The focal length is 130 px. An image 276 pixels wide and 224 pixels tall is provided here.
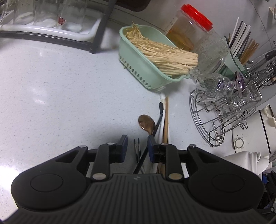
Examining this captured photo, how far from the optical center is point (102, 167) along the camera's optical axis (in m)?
0.068

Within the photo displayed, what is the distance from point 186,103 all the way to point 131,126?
16.4cm

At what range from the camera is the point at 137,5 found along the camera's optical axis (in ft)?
0.673

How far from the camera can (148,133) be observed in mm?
202

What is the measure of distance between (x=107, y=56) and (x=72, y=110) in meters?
0.134

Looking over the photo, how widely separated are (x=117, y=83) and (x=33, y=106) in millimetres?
141

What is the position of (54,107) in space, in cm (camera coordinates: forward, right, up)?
(14.7, -11.1, 0.2)

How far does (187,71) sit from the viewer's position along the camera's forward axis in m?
0.211

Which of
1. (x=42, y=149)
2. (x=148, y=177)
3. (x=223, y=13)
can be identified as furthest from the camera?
(x=223, y=13)

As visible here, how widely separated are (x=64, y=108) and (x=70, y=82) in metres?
0.044

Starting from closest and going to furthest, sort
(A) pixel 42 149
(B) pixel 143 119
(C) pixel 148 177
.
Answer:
(C) pixel 148 177 → (A) pixel 42 149 → (B) pixel 143 119

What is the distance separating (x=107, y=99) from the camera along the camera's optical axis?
0.637ft

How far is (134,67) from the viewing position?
21.6cm

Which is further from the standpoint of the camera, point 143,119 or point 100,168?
point 143,119

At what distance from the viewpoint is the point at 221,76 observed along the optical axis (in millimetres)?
246

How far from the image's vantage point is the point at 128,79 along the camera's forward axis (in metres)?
0.234

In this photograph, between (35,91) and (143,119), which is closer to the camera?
(35,91)

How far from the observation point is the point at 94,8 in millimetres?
257

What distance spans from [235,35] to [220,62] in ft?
0.390

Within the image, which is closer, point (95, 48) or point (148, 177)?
point (148, 177)

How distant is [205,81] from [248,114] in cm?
22.2

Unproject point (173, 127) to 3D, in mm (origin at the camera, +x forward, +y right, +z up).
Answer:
(237, 67, -35)

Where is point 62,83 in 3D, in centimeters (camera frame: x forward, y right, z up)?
(16.6, -11.2, 3.7)
